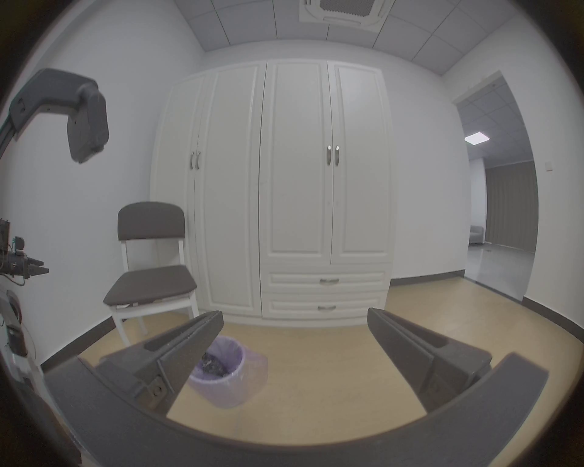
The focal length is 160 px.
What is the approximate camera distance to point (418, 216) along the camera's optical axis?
133.4 centimetres

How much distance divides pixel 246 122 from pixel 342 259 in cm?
95.3

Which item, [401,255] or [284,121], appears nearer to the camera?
[284,121]

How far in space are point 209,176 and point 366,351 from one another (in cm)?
131.9

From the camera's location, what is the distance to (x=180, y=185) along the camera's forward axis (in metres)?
0.818

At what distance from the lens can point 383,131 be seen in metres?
0.750

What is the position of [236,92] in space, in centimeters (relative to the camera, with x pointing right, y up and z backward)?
(-34.3, 86.8, -73.5)

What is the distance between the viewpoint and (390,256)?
0.844 m

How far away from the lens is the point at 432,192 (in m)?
1.293

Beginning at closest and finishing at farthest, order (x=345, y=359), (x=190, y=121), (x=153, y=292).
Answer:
(x=153, y=292) < (x=345, y=359) < (x=190, y=121)

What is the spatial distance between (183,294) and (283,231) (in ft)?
1.833

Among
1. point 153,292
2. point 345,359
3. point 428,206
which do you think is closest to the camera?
point 153,292

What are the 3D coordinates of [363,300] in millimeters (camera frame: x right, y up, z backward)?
(440, -417, -885)

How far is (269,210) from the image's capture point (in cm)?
83.0

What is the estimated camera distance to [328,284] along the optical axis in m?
0.873

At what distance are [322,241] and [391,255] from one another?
0.437m

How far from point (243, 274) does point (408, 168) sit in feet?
5.651

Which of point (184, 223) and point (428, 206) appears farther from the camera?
point (428, 206)

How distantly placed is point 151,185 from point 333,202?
119.4 centimetres

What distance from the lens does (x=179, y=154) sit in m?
0.792

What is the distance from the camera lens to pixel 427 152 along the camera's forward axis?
4.043 feet

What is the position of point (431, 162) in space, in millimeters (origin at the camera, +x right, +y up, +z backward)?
(1480, 758, -1247)

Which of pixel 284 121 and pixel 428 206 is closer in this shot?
pixel 284 121
